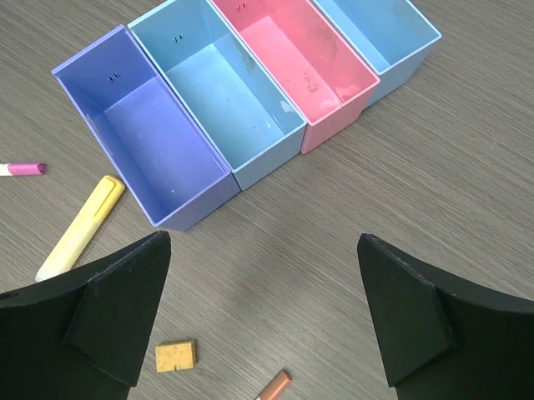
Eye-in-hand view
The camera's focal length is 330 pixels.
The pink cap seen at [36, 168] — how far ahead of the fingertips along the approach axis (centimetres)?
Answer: 15.0 centimetres
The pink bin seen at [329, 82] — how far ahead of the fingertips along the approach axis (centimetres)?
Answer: 23.3 centimetres
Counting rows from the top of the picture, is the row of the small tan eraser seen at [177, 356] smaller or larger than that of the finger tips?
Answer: larger
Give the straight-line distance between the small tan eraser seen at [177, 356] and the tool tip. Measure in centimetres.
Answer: 19.4 centimetres
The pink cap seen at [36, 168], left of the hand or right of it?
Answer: left
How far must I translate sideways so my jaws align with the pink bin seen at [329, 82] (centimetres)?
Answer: 6.6 centimetres right
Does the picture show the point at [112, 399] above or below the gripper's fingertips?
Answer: below
